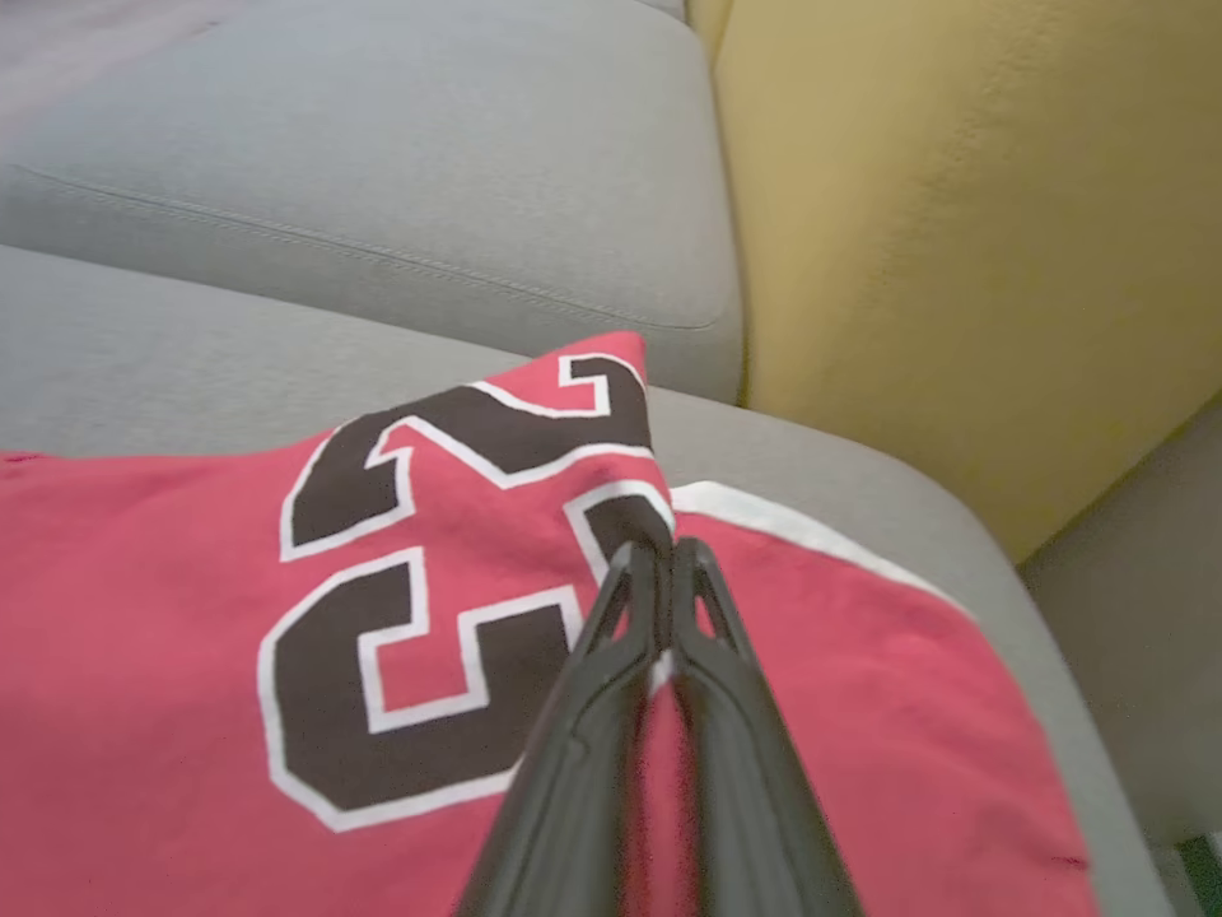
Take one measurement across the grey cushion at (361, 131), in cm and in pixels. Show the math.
Physical size: about 51.8 cm
Edges: (108, 76), (728, 211)
Apparent size = sqrt((728 - 108)^2 + (211 - 76)^2) = 635 px
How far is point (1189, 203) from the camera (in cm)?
33.0
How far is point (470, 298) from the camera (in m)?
0.424
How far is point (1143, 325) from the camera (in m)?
0.382
